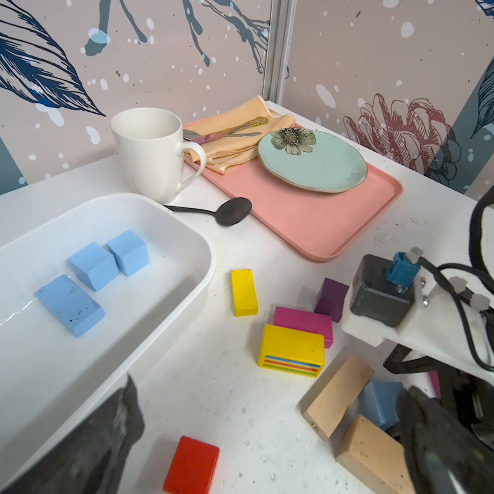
### In the wrist view, how should the gripper be shifted to sit in line with the red block at 190,466?
A: 5.1 cm to the left, 12.3 cm down
B: 5.1 cm to the right, 12.3 cm up
C: 5.1 cm to the right, 12.3 cm down
D: 5.1 cm to the left, 12.3 cm up
A

### If the hand keeps moving straight where it points, how far until the fingertips are level with the red block at 190,466?
A: 2.8 cm
B: 5.8 cm
C: 4.1 cm
C

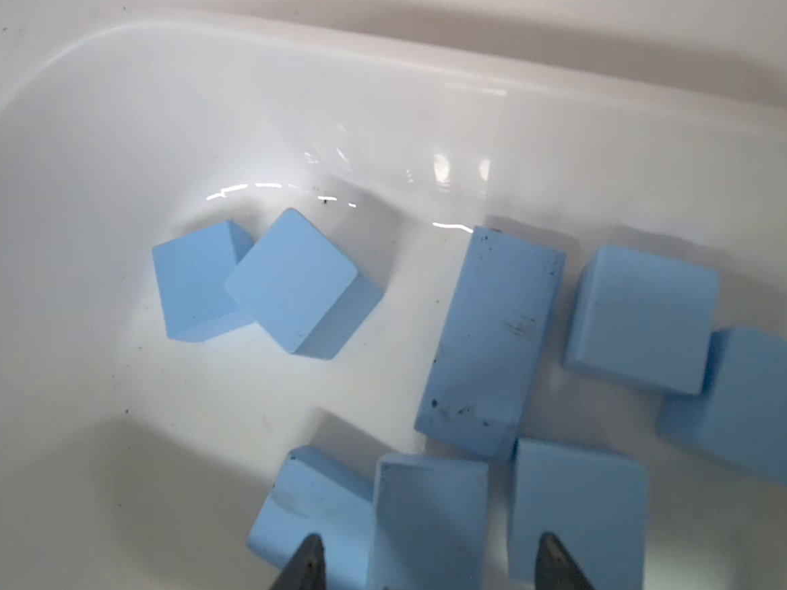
### In the wrist view, how should the gripper be shifted to sit in line with the white tray at 68,180?
A: 10.5 cm to the right, 5.8 cm up
B: 10.5 cm to the left, 5.8 cm up
C: 10.5 cm to the right, 5.8 cm down
D: 10.5 cm to the left, 5.8 cm down
B

### If the hand keeps moving straight where it points, how far until the fingertips are level with the white tray at 68,180?
A: 6.7 cm
B: 10.4 cm
C: 16.1 cm
D: 4.4 cm
A

